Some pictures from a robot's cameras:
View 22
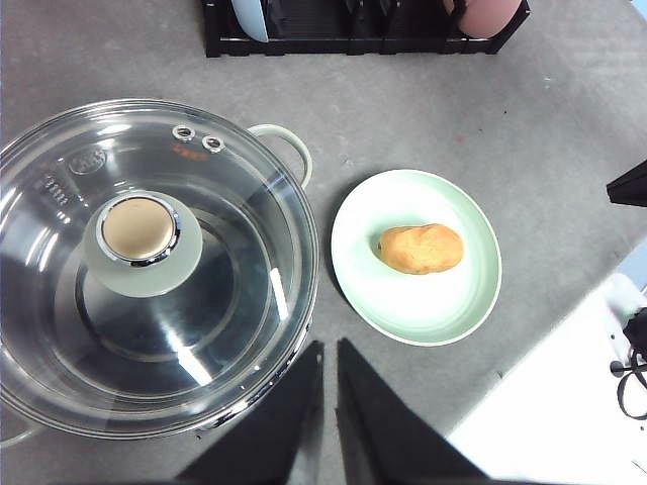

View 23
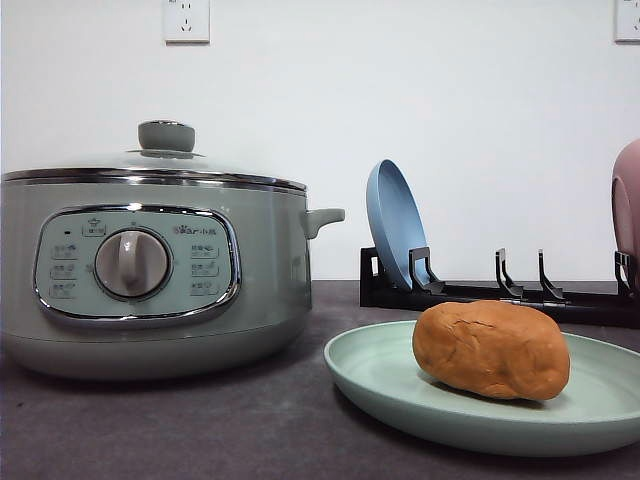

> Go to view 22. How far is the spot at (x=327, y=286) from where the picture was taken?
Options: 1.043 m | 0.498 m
0.498 m
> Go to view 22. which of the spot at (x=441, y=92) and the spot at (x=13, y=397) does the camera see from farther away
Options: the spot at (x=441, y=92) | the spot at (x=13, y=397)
the spot at (x=441, y=92)
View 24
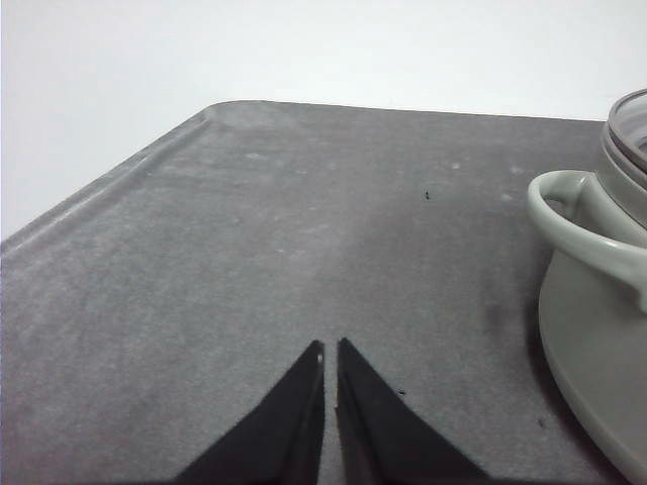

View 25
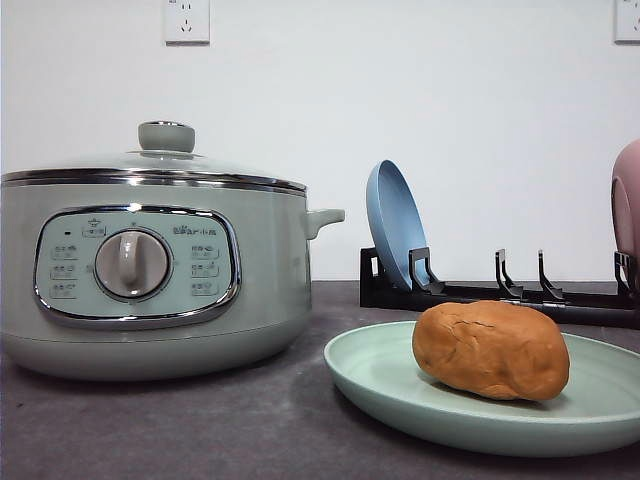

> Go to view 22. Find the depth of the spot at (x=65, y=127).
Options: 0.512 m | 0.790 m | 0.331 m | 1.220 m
0.331 m
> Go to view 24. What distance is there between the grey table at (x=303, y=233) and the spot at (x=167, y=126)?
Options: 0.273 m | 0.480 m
0.480 m
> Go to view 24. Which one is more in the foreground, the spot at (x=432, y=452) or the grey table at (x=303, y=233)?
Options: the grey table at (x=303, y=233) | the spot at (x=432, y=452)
the spot at (x=432, y=452)
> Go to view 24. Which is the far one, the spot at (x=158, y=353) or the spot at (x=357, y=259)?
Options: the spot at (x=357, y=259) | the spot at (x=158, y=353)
the spot at (x=357, y=259)
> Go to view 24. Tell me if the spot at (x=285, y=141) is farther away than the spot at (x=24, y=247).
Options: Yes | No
Yes
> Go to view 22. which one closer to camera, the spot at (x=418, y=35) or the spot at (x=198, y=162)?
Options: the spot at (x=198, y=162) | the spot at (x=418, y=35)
the spot at (x=198, y=162)
